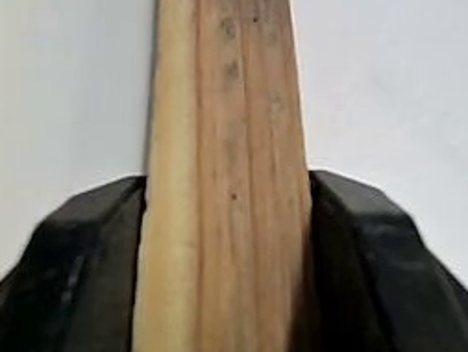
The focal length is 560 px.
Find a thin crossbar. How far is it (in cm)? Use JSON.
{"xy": [221, 47], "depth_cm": 10.5}
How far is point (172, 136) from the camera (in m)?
0.096
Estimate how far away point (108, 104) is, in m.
0.116
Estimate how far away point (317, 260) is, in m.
0.086
